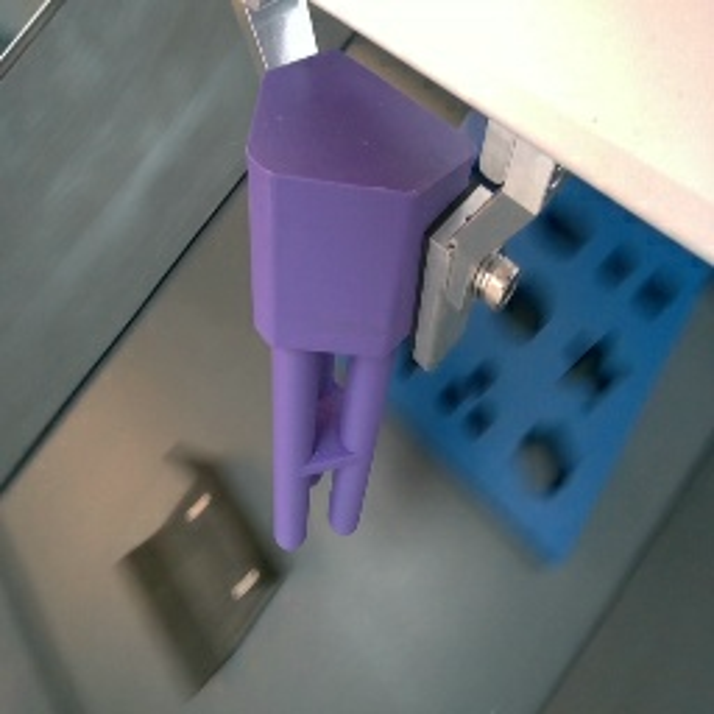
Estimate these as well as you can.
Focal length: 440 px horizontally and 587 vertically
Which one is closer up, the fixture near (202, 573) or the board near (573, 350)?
the board

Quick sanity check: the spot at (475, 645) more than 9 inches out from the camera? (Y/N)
Y

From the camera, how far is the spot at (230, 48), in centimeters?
48.6 centimeters

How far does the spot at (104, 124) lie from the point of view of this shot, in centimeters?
45.8 centimeters

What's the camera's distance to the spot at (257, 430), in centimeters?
44.9 centimeters

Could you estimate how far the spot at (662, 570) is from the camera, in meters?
0.341 meters

